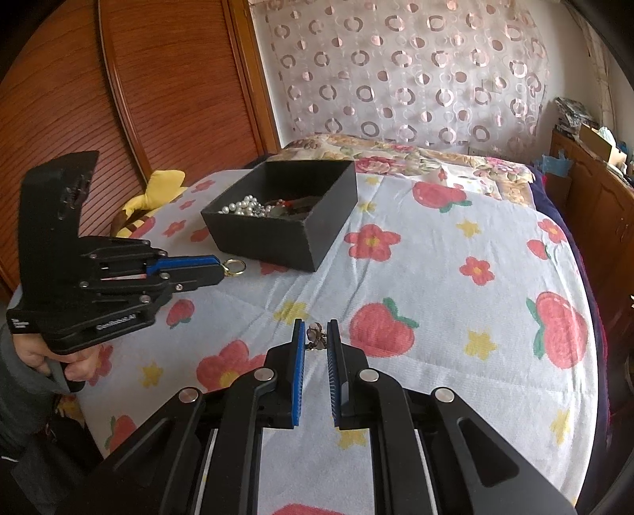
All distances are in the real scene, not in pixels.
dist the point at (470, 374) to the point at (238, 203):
270 mm.
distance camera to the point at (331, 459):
110 mm.
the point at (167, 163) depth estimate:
796 mm.
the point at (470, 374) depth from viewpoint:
128 mm.
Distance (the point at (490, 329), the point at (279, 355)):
157 mm.
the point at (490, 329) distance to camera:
147 mm.
